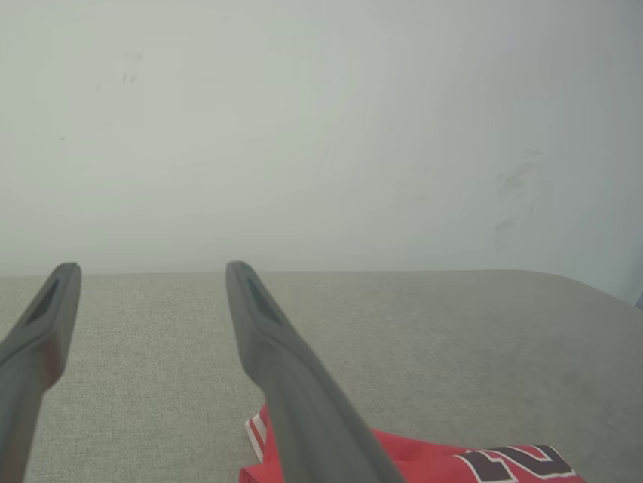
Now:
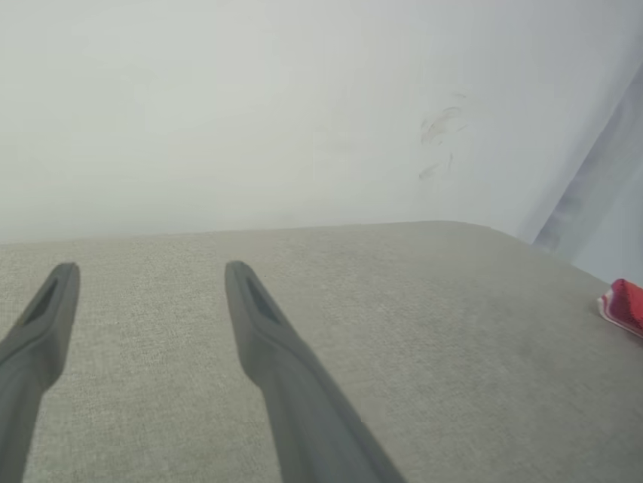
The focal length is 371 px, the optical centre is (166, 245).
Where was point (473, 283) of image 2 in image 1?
[533, 324]
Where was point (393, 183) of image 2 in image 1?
[470, 233]
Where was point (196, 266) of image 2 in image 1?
[282, 297]
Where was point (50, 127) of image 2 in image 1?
[164, 186]
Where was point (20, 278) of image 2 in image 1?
[151, 297]
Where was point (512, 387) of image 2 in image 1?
[548, 403]
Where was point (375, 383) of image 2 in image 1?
[425, 388]
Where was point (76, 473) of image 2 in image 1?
[207, 415]
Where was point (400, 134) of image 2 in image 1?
[475, 188]
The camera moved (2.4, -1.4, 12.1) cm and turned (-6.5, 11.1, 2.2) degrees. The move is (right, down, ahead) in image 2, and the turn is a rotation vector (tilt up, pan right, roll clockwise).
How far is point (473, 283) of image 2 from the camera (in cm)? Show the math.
Same point in image 1: (533, 324)
Lens distortion: too large to triangulate
Depth by eye ~ 37.4 cm
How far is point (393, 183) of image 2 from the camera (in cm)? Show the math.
Same point in image 1: (470, 233)
Lens distortion: too large to triangulate
Depth by eye ~ 70.6 cm
